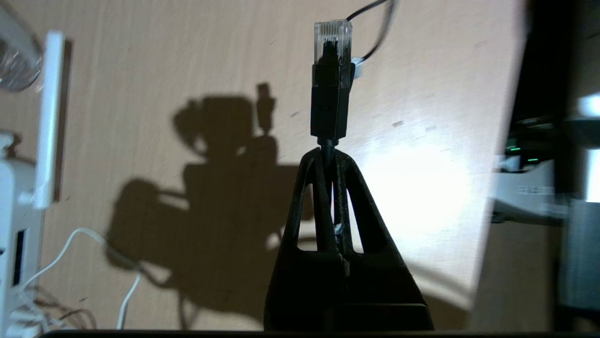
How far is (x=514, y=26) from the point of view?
301 millimetres

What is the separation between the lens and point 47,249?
0.339 m

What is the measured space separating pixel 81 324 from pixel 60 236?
0.329 feet

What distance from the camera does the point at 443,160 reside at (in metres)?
0.310

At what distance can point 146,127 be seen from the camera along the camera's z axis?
33.3 cm

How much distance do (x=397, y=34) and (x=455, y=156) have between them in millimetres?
137

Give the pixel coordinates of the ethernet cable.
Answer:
(329,106)

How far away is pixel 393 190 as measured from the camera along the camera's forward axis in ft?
1.024

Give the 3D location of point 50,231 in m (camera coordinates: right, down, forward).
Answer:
(-0.278, 0.064, 0.338)

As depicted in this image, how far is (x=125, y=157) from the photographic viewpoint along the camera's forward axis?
334mm

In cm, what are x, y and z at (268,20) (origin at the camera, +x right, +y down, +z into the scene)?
(-3.4, -16.3, 32.7)

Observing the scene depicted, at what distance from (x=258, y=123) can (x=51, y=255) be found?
275mm

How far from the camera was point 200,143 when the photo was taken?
1.078 ft

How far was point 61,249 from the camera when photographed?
13.31 inches

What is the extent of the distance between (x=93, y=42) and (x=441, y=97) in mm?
381
